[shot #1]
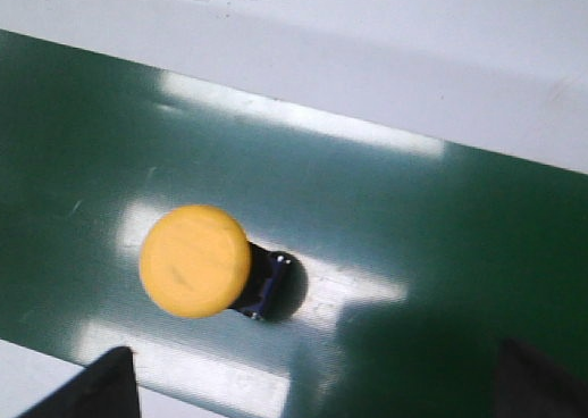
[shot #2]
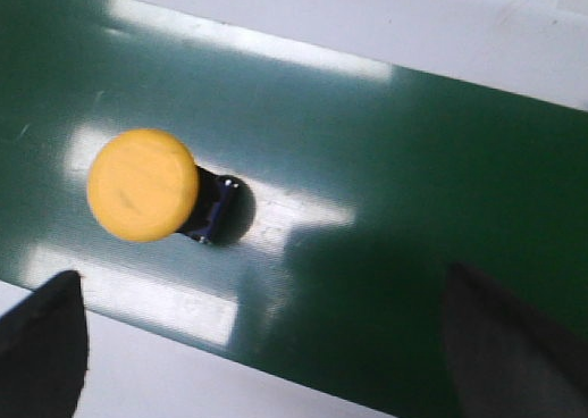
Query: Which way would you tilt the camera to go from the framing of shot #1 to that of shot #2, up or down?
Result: down
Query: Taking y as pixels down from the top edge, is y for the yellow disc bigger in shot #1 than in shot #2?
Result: yes
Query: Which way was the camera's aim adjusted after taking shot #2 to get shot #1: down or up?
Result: up
